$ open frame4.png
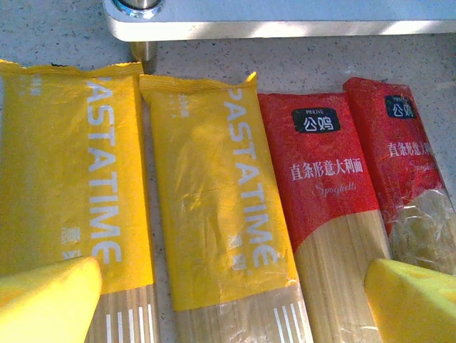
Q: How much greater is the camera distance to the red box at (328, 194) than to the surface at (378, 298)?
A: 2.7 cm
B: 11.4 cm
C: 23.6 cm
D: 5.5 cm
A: B
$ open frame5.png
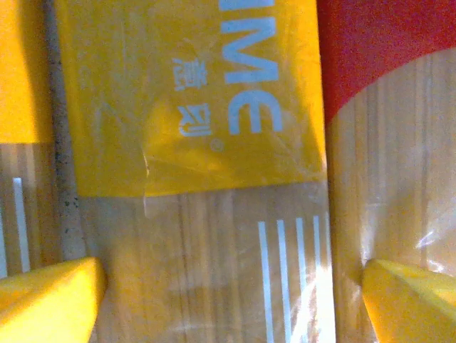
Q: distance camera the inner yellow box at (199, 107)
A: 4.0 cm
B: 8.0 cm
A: B
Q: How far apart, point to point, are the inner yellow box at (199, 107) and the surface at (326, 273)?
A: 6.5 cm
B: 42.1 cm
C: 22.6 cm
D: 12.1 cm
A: A
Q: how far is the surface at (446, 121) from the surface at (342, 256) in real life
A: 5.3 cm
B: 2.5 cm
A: A
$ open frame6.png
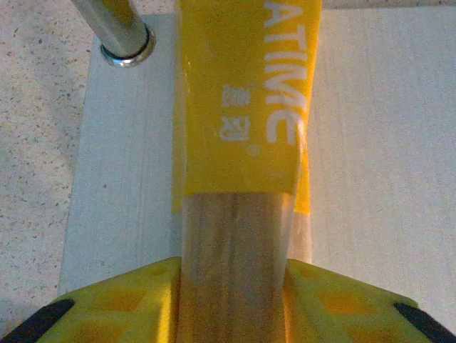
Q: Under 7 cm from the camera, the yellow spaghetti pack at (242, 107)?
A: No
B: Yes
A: A
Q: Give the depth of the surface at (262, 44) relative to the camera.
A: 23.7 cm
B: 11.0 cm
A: B
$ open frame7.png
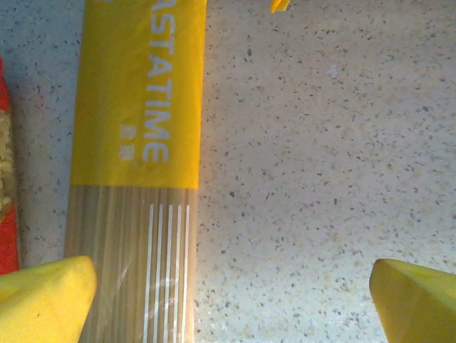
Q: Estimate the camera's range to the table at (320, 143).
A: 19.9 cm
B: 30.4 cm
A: A
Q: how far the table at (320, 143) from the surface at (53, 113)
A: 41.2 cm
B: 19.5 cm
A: B
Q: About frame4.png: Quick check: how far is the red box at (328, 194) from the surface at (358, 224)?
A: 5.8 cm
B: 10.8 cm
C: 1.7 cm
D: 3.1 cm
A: D
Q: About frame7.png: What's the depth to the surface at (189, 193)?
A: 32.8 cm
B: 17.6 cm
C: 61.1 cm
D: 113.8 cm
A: B
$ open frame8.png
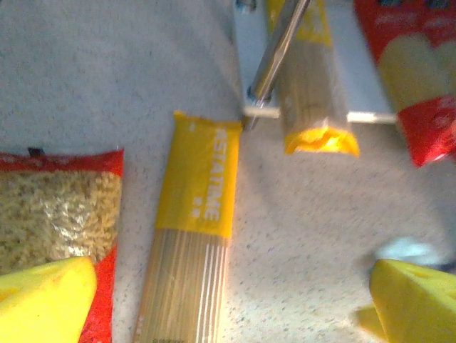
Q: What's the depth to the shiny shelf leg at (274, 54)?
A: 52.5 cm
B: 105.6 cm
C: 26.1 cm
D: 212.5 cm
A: C
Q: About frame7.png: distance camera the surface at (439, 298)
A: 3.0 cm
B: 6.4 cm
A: B
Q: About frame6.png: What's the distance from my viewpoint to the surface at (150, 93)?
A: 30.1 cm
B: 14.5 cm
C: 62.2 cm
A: B
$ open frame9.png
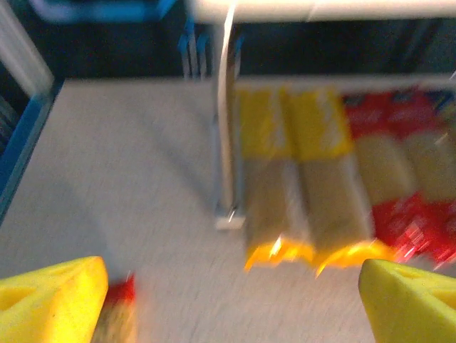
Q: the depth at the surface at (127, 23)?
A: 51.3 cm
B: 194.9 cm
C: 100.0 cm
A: A
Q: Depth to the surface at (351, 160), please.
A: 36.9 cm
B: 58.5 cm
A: A
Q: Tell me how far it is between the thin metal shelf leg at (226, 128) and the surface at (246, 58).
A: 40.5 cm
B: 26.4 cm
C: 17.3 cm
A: A
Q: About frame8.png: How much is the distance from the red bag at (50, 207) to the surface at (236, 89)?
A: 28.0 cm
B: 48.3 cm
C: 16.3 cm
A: A
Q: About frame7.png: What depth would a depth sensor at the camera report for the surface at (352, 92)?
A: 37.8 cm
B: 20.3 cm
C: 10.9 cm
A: B
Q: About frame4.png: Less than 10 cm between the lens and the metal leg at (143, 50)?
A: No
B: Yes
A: A
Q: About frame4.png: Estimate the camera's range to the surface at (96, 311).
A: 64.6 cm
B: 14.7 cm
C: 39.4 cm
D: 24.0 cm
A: B
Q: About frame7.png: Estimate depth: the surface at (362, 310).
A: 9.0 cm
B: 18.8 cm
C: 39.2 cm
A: B
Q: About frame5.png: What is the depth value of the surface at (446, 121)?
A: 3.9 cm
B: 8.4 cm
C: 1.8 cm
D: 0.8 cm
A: B
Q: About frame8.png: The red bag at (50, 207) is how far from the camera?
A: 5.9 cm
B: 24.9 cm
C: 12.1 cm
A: B
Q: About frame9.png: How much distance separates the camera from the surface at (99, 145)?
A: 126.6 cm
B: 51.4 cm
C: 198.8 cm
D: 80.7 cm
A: B
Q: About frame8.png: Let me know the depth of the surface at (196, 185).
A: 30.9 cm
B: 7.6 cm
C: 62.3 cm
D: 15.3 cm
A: A
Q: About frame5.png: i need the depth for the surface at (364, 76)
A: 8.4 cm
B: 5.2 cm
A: A
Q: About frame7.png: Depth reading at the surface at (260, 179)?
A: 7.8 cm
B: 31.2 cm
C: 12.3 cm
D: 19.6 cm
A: D
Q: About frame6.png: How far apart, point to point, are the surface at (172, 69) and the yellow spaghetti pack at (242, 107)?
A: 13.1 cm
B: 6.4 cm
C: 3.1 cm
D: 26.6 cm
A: B
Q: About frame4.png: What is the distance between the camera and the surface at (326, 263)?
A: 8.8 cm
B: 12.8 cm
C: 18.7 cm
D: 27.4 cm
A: C
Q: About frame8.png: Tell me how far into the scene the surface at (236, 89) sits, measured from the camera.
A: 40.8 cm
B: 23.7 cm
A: A
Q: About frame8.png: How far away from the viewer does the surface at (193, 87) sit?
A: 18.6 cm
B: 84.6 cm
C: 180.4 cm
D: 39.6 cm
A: D
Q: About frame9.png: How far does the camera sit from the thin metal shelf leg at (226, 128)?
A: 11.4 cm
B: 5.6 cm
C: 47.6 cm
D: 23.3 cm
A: D
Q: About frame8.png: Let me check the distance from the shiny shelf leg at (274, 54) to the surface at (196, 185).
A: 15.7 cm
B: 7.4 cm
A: A
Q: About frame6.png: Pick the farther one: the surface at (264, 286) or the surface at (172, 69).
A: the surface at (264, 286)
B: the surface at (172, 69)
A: B
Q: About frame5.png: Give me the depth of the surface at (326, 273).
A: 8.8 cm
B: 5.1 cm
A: A
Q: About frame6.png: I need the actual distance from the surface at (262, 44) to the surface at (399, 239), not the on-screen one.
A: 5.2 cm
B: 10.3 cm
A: B
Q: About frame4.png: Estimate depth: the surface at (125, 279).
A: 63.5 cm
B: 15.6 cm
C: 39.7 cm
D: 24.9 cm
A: B
